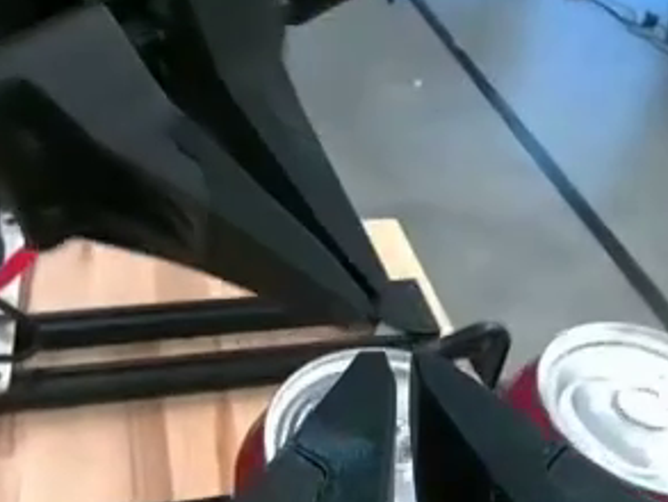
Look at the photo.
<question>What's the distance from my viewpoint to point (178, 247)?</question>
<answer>15.4 centimeters</answer>
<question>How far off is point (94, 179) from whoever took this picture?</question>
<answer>15.2 centimeters</answer>
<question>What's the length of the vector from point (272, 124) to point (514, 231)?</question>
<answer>209.4 centimeters</answer>
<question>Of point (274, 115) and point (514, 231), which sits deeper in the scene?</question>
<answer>Point (514, 231)</answer>
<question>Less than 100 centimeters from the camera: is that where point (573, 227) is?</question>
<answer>Nope</answer>
